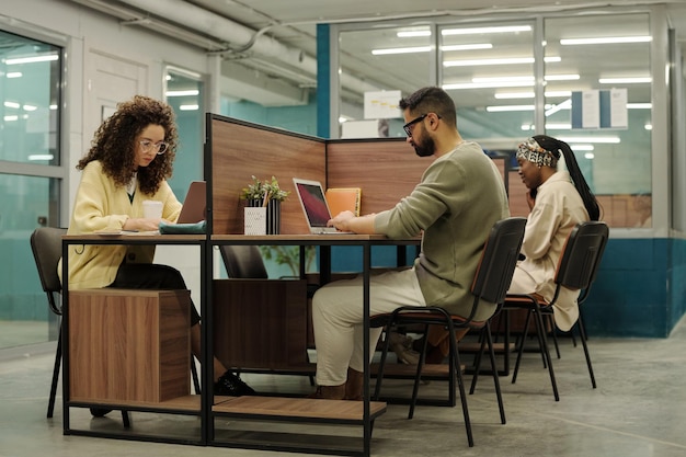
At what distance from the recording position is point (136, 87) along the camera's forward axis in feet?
26.2

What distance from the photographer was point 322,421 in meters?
3.13

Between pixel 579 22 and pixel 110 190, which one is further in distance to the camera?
pixel 579 22

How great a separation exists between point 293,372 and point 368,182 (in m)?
1.01

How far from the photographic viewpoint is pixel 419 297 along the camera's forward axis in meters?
3.40

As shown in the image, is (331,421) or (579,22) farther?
(579,22)

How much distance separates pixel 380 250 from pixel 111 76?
2.62 m

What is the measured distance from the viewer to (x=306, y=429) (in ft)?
11.8

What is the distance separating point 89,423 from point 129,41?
4802 mm

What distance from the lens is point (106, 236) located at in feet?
11.3

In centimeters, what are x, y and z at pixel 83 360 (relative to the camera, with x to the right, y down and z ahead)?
(-97, 49, 348)

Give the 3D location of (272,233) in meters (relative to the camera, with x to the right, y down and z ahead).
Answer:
(-0.27, 0.02, 3.59)

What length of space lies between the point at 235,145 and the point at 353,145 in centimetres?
119

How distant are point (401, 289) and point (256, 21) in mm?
5569

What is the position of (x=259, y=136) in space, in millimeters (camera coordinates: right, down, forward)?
(-340, -373, 3785)

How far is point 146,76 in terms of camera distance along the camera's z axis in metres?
8.15

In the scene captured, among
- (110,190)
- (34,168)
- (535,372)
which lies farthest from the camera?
(34,168)

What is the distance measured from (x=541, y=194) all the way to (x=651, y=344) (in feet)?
8.13

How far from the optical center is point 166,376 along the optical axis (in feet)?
11.2

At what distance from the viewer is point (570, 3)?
286 inches

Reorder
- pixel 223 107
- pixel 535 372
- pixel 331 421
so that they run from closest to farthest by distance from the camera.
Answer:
pixel 331 421
pixel 535 372
pixel 223 107

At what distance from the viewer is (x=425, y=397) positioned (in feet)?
14.2
